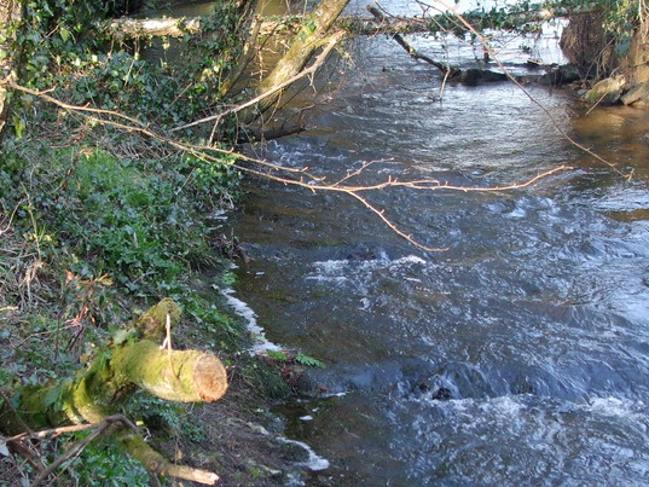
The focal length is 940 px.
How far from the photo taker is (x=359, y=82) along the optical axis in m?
19.5

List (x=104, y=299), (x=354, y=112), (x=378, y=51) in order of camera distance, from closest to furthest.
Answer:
(x=104, y=299), (x=354, y=112), (x=378, y=51)

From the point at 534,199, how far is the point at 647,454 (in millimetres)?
6489

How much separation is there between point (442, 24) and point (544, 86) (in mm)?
10156

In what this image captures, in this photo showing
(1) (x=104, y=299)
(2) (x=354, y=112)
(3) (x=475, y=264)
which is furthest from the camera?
(2) (x=354, y=112)

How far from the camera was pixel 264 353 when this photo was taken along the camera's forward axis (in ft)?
27.7

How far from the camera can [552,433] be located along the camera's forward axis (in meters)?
7.94

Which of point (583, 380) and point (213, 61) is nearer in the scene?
point (583, 380)

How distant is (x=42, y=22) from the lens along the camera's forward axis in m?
8.46

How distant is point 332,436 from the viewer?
7.44 m

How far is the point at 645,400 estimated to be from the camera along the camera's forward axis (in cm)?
860

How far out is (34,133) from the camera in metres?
9.64

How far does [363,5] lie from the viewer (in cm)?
2076

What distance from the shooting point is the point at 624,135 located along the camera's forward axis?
17.5 metres

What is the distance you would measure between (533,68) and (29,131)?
594 inches

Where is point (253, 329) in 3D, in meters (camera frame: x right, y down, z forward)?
(-0.70, 0.84, 9.10)

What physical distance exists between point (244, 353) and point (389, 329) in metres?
1.81

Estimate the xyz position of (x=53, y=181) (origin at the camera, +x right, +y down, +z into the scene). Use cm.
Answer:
(-252, -57, 871)

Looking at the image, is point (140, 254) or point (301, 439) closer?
point (301, 439)

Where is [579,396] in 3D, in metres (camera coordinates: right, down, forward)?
(2.33, 1.41, 8.60)

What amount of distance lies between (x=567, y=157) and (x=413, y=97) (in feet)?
14.5

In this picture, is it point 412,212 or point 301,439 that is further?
point 412,212

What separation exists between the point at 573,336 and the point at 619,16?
6401 millimetres
